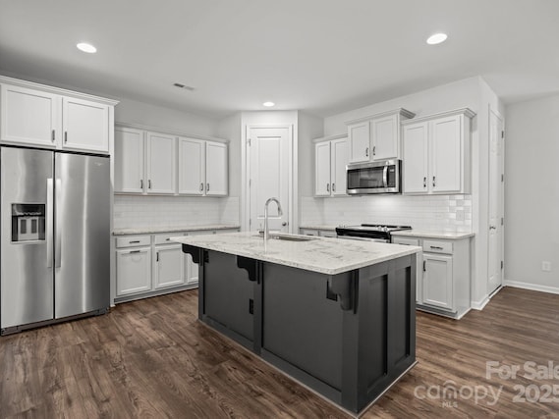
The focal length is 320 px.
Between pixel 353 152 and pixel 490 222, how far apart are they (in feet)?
6.55

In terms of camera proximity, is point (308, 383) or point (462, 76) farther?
point (462, 76)

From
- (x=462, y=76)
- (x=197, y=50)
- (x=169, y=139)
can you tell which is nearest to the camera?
(x=197, y=50)

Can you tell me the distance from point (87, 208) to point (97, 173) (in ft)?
1.30

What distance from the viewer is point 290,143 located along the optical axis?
200 inches

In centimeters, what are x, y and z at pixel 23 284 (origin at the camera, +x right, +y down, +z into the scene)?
(-246, 72, 304)

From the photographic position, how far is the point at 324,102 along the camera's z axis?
187 inches

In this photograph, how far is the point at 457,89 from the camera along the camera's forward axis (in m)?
3.96

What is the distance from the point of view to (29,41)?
9.59 feet

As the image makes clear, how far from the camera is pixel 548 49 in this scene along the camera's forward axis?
3163mm

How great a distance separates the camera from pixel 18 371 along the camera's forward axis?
7.65 ft

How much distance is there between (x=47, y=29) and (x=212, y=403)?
3245 mm

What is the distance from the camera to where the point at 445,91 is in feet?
13.3

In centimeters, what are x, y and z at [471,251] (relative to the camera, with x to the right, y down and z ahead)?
(223, 49, 381)

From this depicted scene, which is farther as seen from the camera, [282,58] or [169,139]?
[169,139]

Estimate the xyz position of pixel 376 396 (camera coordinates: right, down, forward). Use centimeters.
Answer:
(61, 118, 203)

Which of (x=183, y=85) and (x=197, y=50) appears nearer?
(x=197, y=50)

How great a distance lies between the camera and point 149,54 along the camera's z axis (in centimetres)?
322

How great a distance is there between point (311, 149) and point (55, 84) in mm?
3654

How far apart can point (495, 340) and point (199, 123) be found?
193 inches

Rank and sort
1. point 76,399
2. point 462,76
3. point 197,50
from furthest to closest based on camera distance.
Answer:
point 462,76 → point 197,50 → point 76,399

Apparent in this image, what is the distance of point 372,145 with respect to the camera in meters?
4.41

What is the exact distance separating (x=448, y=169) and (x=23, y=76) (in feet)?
16.6
